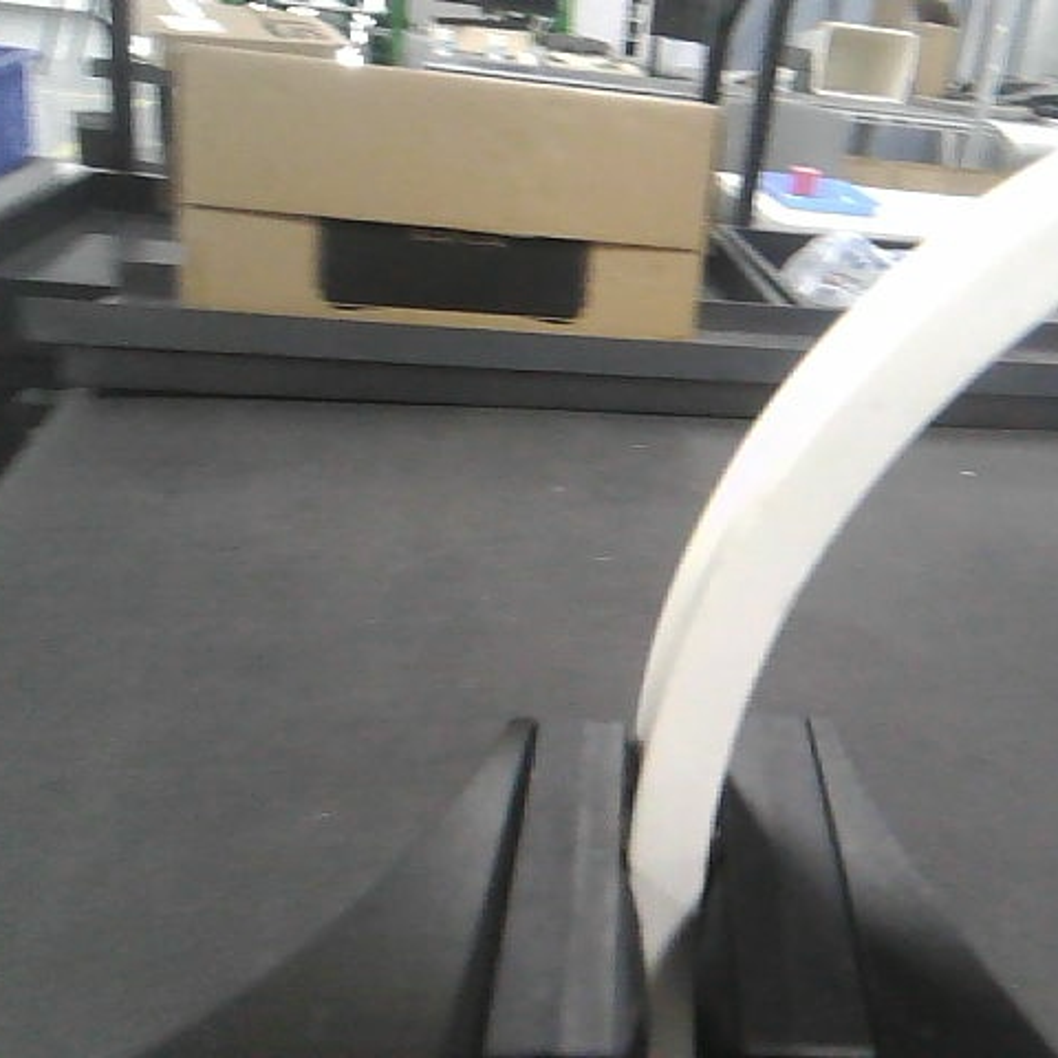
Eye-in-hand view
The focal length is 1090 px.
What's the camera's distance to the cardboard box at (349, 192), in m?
~0.928 m

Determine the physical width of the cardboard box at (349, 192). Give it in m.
~0.213 m

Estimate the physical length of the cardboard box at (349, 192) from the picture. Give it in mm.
~447 mm

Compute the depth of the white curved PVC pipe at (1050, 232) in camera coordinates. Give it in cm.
~8.7 cm

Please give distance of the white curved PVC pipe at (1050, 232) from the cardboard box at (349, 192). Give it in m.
~0.916 m

